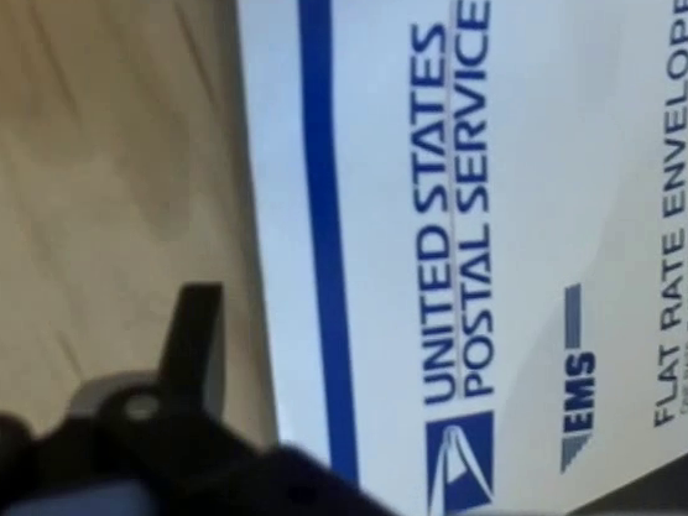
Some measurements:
Operator: How far is it from point (486,103) over to the paper near (598,38)?
Robot: 3 centimetres
Operator: the depth at point (207,208)?
[A] 8 centimetres
[B] 26 centimetres
[C] 12 centimetres
[D] 18 centimetres
Robot: [D] 18 centimetres
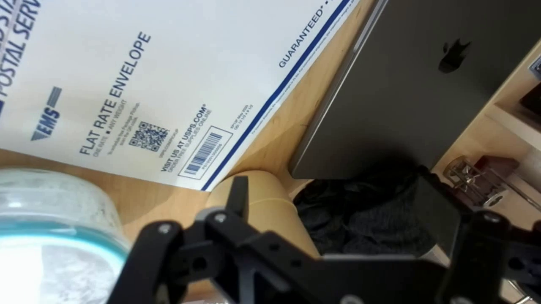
Operator: How far is it from point (372,91) over to point (124,145)?
[A] 24 centimetres
[B] 7 centimetres
[C] 10 centimetres
[D] 16 centimetres
Robot: [A] 24 centimetres
Operator: the depth at point (99,129)?
[A] 12 centimetres
[B] 24 centimetres
[C] 50 centimetres
Robot: [B] 24 centimetres
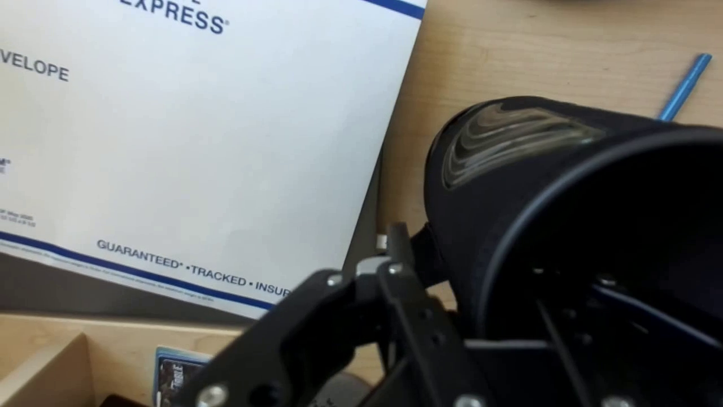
Operator: How far is it from the dark laptop near (56,294) over to point (217,248)?
[A] 7 centimetres
[B] 14 centimetres
[C] 3 centimetres
Robot: [B] 14 centimetres
Operator: the depth at point (367,95)?
[A] 12 centimetres
[B] 25 centimetres
[C] 9 centimetres
[D] 17 centimetres
Robot: [B] 25 centimetres
